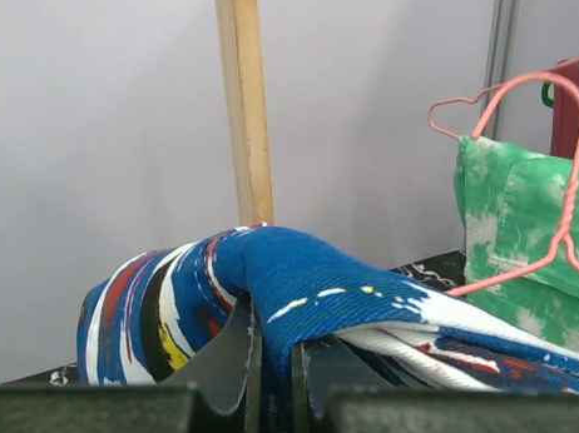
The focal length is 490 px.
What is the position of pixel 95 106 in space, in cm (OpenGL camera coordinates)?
(-26.3, 14.8, -66.7)

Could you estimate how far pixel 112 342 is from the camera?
191mm

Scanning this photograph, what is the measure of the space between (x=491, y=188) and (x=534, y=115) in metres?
0.464

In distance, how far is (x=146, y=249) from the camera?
77.7cm

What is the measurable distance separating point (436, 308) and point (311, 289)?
0.099 feet

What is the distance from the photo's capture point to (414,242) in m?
1.018

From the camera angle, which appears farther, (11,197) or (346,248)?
(346,248)

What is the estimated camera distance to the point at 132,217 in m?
0.748

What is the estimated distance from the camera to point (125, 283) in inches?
7.86

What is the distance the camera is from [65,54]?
0.629 metres

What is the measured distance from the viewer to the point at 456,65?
88.5cm

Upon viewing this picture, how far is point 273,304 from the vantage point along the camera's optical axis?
111 millimetres

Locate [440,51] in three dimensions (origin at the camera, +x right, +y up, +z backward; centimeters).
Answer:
(26.2, 28.5, -85.9)

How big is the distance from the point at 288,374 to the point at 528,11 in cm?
96.9

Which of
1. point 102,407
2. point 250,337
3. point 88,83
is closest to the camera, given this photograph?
point 102,407

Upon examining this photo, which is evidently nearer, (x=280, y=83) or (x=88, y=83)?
(x=88, y=83)

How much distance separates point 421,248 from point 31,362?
0.764 metres

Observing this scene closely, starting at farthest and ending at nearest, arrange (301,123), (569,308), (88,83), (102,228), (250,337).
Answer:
(301,123)
(102,228)
(88,83)
(569,308)
(250,337)

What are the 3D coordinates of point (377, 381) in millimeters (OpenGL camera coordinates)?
(15, -28, -81)

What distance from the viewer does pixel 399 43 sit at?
2.688ft

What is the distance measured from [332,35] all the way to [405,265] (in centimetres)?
49.4

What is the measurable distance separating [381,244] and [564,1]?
552 millimetres
